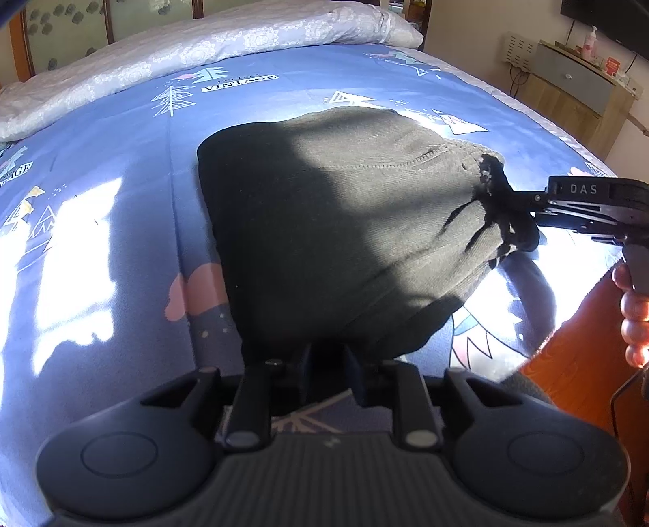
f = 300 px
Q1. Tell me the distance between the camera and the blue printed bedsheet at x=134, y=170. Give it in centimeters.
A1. 31.1 cm.

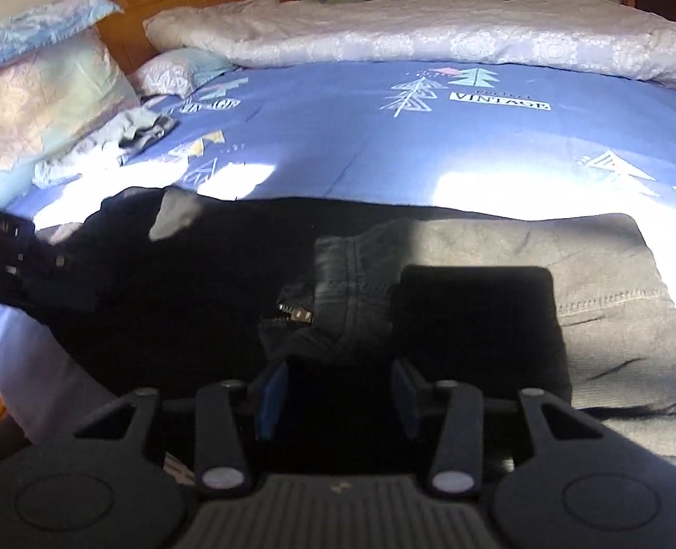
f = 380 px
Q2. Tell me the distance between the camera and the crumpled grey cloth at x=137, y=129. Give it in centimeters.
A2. 62.9 cm.

